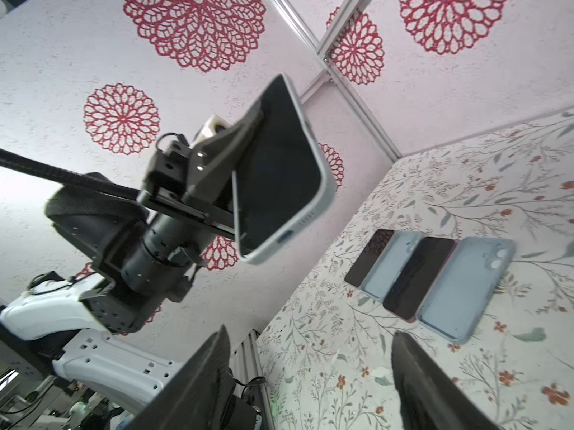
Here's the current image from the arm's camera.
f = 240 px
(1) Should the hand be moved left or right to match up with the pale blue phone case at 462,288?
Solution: right
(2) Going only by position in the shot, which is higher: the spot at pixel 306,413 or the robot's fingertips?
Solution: In the shot, the robot's fingertips appear higher than the spot at pixel 306,413.
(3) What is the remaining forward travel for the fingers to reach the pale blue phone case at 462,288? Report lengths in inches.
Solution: 7.6 inches or so.
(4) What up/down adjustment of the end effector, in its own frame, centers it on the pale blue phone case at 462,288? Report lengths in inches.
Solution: Move the gripper 6.0 inches down.
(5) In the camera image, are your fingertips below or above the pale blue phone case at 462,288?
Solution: The fingertips appear below the pale blue phone case at 462,288 in the camera image.
